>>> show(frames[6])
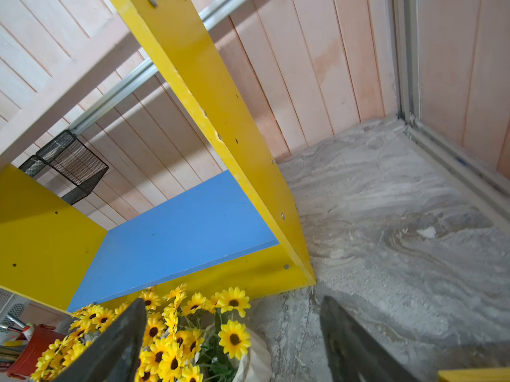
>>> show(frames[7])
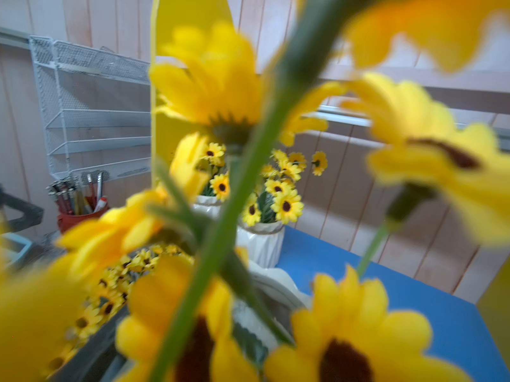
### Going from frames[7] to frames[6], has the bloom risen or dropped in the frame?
dropped

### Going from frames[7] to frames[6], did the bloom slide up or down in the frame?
down

